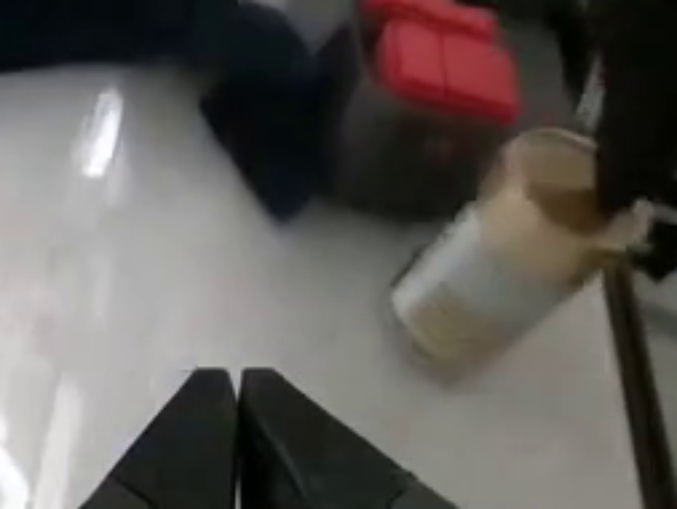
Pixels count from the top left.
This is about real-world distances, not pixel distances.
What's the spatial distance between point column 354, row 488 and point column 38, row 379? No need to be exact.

0.29 m

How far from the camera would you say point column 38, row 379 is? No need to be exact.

0.33 m

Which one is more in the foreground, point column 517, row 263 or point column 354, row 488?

point column 354, row 488

